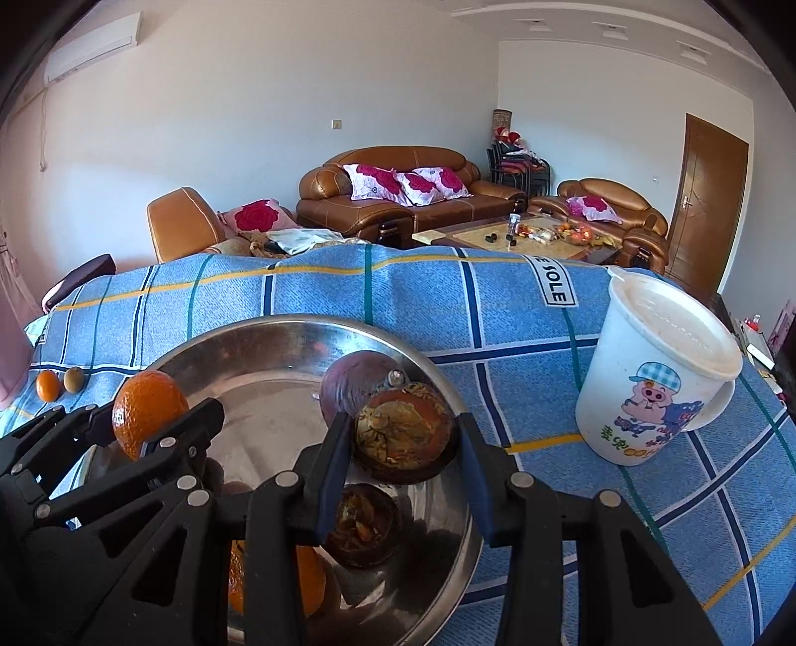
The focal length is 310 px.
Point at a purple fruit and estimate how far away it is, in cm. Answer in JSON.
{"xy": [360, 375], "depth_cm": 14.9}
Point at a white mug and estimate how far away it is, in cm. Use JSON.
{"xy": [640, 411], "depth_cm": 12.2}
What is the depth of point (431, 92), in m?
2.525
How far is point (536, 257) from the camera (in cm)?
25.2
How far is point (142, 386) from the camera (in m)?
0.102
